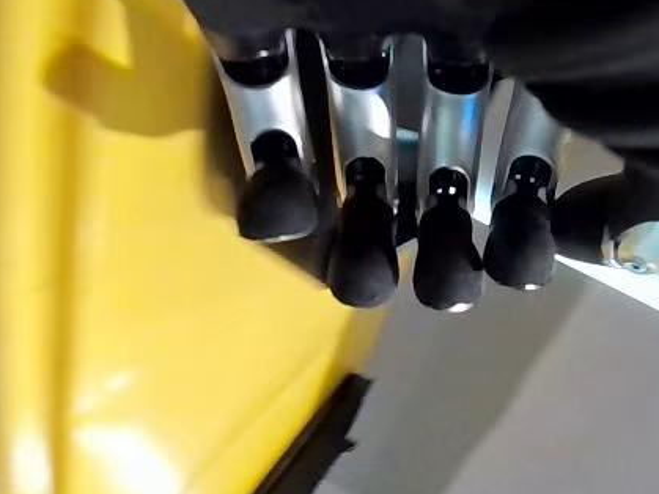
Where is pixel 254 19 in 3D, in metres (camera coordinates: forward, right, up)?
(0.084, -0.011, 0.035)

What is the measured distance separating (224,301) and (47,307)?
0.06 meters

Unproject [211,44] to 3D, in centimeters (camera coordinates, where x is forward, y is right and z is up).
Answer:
(10.3, -2.1, 3.8)

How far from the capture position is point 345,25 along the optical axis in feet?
0.25

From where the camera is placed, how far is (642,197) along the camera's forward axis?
8.3 centimetres

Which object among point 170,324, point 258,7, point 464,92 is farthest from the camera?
point 170,324

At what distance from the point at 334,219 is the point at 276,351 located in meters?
0.10

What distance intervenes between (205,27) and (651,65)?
2.77 inches

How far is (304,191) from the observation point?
0.12 meters

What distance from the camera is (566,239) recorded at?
0.372ft

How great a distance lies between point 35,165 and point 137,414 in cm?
8.3

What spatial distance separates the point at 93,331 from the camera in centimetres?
12.6

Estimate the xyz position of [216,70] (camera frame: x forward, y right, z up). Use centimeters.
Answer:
(11.8, -2.4, 3.8)

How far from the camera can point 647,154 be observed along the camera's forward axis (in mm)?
61

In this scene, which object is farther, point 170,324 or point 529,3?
point 170,324

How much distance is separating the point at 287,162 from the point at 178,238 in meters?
0.04

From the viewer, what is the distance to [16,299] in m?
0.11

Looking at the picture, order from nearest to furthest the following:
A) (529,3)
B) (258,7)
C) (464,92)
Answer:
(529,3) < (258,7) < (464,92)

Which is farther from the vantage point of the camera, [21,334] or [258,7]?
[21,334]

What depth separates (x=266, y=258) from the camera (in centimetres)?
18.6

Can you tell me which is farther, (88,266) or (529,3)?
(88,266)

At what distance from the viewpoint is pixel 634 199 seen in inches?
3.37

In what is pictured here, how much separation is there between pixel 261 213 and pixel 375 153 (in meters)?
0.03
